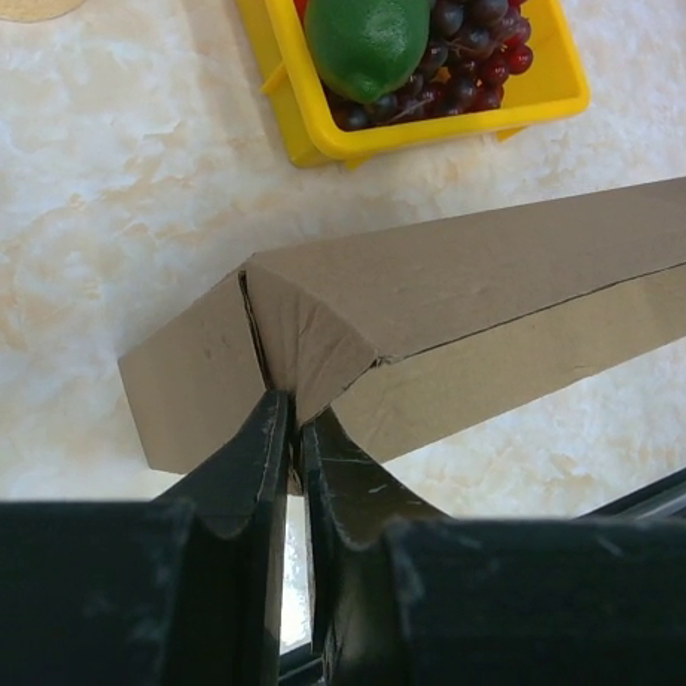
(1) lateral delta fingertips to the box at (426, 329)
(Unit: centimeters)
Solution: Right 2.9 cm.
